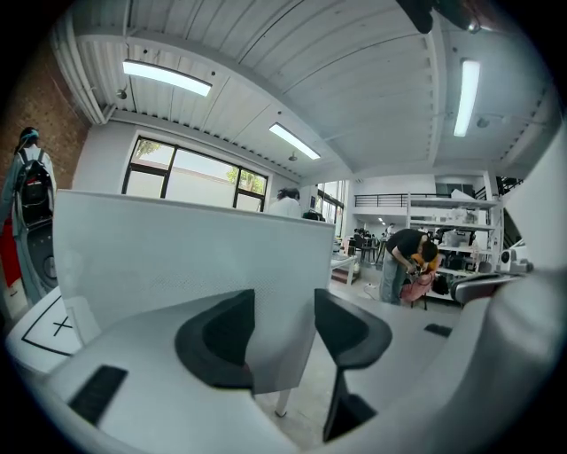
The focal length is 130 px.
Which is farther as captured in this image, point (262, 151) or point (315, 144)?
point (262, 151)

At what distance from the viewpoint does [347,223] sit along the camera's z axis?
451.9 cm

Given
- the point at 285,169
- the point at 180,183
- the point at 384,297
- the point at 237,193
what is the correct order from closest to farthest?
the point at 384,297 < the point at 180,183 < the point at 237,193 < the point at 285,169

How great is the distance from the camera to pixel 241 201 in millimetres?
3549

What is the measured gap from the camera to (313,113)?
174.1 cm

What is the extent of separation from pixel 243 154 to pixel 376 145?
3.065 m

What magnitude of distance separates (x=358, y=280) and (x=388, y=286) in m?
1.449

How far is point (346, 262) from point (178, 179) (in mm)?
3503

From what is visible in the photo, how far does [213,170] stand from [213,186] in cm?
40.0

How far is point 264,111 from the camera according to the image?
179.7 cm

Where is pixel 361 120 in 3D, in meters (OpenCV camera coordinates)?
(1.252, -1.749, 1.666)

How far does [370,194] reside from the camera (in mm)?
4451

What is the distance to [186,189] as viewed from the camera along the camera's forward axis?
2536 mm

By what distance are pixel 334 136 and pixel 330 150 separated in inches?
15.88

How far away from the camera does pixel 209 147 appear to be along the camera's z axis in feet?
8.426

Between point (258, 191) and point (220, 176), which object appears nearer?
point (220, 176)

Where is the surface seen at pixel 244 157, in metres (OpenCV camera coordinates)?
(-1.013, -1.766, 3.106)

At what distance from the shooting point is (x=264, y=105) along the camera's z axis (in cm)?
167.8

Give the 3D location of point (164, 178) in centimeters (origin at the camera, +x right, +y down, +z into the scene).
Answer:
(-254.2, -101.3, 216.2)

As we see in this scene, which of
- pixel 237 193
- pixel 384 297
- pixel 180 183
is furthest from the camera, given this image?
pixel 237 193

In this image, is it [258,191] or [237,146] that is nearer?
[237,146]

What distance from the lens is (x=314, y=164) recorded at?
139.93 inches

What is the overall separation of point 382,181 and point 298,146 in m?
3.945
